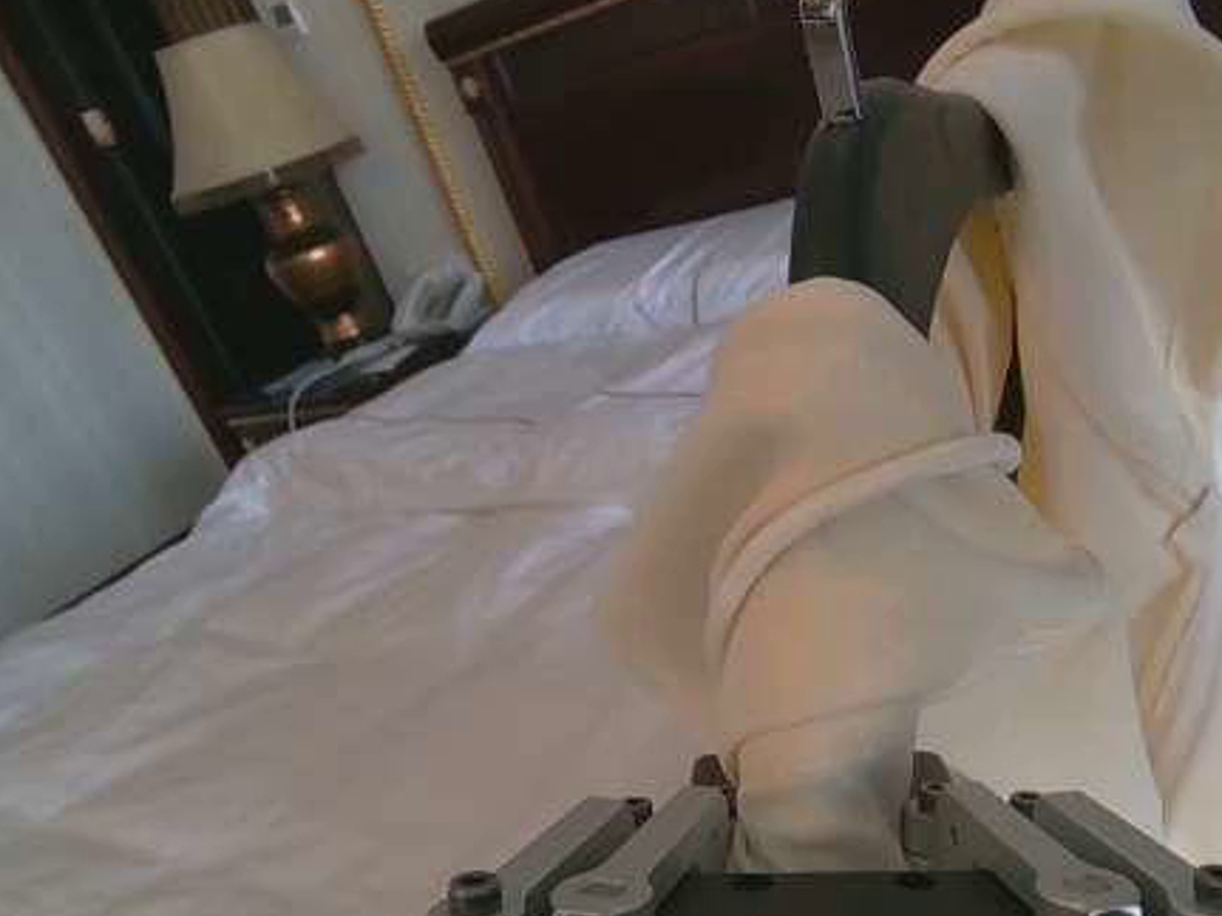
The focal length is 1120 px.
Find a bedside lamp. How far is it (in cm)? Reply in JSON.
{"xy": [250, 129], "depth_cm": 237.8}
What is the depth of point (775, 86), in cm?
202.0
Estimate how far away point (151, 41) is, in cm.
325.9
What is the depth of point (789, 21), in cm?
193.9
